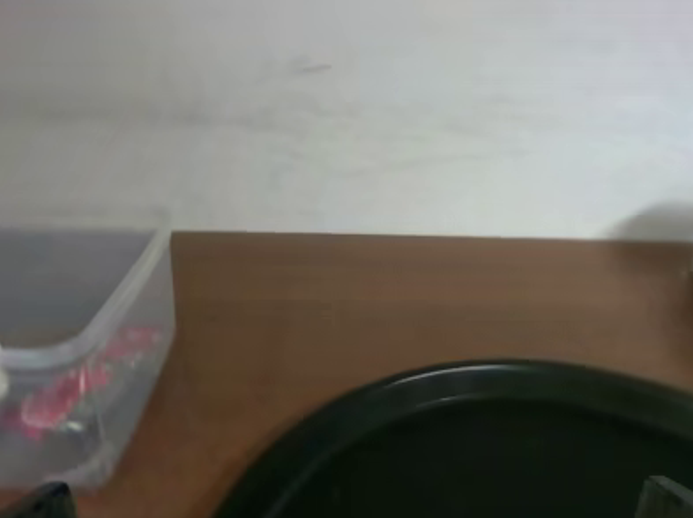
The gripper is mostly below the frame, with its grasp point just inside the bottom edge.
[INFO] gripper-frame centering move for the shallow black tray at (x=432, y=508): 3.8 centimetres right, 15.8 centimetres down
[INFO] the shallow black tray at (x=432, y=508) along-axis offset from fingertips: 15.6 centimetres
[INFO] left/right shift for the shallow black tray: 3.8 centimetres right
